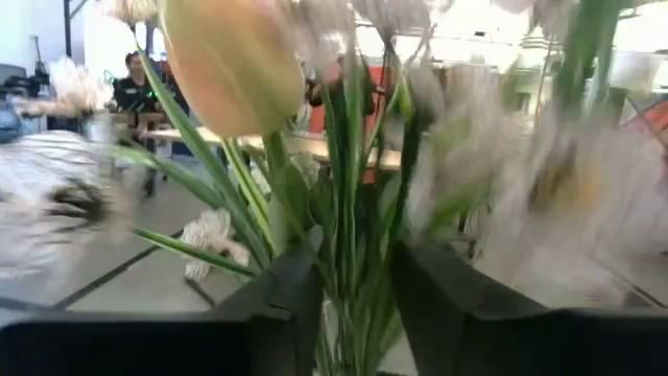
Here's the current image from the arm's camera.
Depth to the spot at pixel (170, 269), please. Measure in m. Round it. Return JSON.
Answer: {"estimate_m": 2.1}
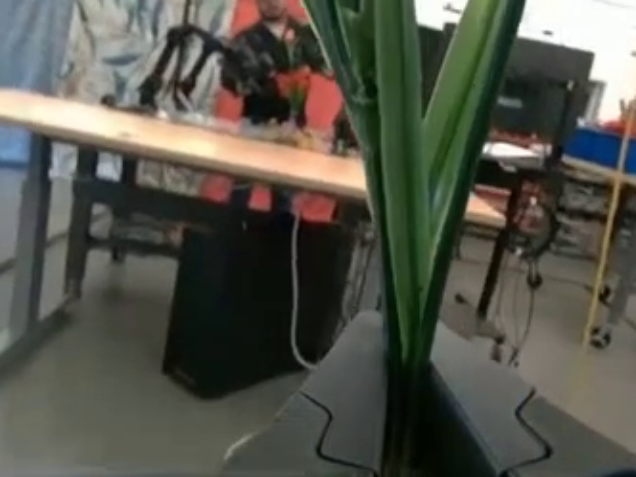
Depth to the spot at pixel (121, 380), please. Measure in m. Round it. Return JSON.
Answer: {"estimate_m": 2.2}
